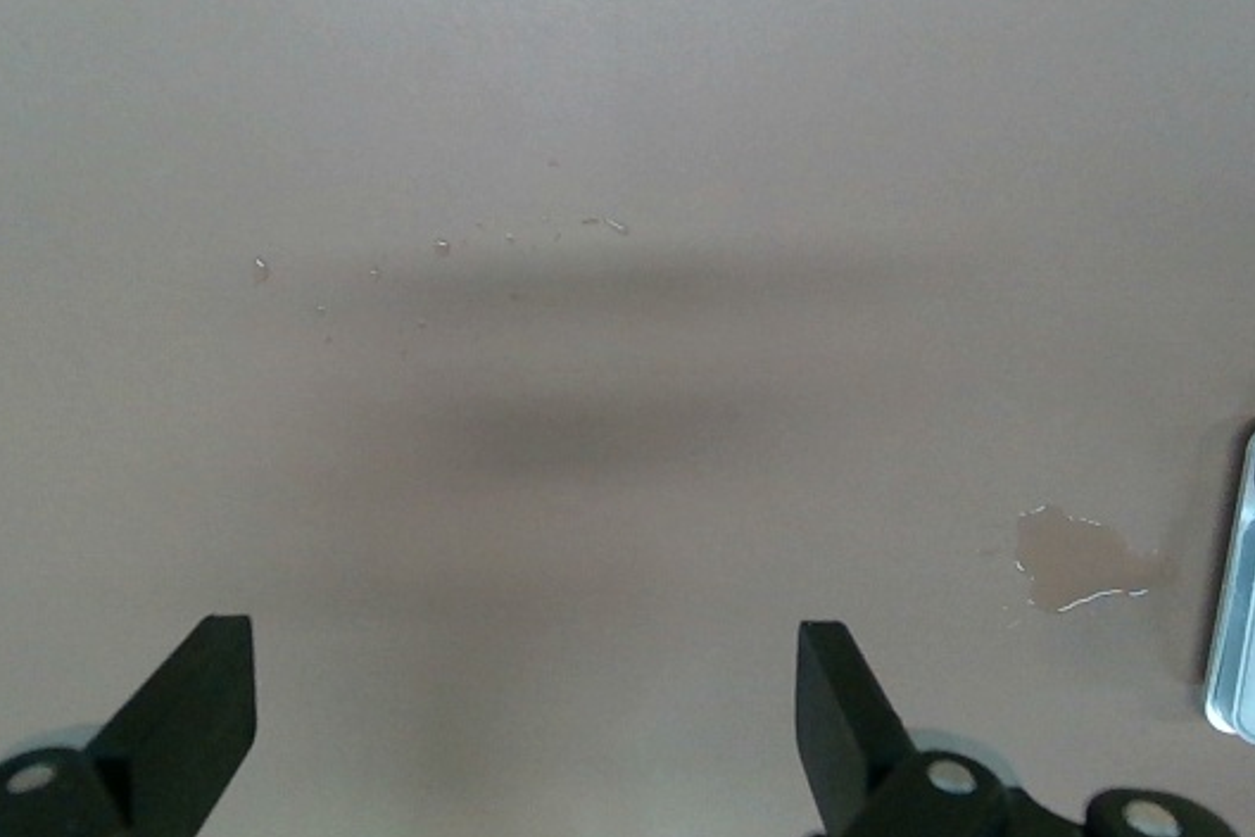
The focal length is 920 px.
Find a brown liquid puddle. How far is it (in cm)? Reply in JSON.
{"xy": [1080, 562], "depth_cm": 55.4}
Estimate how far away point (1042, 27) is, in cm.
48.0
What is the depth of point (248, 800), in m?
0.602
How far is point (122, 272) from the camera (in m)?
0.518
